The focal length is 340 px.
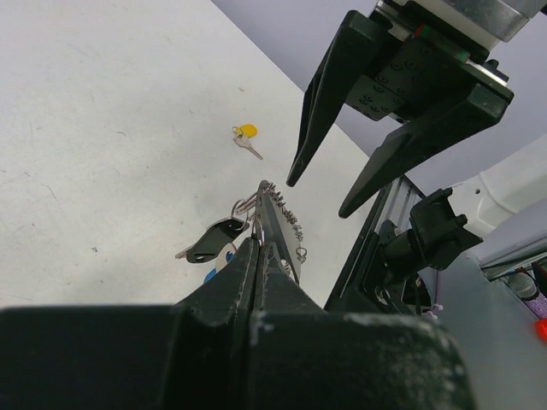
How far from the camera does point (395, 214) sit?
0.67 metres

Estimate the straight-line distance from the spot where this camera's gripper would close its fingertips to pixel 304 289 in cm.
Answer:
28.5

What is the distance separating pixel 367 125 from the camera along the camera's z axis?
0.76 meters

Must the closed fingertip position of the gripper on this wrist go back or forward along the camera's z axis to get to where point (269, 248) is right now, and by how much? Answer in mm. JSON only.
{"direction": "back", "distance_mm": 19}

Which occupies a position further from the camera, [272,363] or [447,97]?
[447,97]

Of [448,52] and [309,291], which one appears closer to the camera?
[448,52]

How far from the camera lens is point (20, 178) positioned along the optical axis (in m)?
0.30

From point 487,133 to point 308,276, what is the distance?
0.50 m

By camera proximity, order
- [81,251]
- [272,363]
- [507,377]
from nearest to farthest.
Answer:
[272,363], [81,251], [507,377]

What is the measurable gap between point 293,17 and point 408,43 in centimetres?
64.0

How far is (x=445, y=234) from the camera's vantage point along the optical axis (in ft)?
1.42

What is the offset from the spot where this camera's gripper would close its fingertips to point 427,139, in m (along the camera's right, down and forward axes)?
(0.097, -0.058, 0.048)

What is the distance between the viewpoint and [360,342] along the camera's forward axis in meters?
0.03

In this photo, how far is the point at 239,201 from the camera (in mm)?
429

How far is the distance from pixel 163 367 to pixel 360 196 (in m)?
0.22

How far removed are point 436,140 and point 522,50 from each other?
0.55m

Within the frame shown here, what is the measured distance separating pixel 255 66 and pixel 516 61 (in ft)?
1.55

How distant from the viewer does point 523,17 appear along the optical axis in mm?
117

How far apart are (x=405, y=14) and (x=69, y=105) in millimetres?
357

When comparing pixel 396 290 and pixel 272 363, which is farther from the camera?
pixel 396 290

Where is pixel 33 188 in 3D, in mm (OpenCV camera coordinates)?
(-214, -19, 299)

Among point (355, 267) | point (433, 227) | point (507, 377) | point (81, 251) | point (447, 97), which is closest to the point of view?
point (447, 97)

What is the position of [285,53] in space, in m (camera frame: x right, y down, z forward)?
(0.032, -0.353, 0.759)

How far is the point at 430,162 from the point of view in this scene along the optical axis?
73.9cm

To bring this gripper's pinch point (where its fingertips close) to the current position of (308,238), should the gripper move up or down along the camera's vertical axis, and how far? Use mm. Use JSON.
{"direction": "down", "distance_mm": 25}

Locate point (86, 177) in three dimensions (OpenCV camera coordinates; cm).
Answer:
(-18.6, -3.2, 33.5)

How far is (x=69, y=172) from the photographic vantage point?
0.33 m
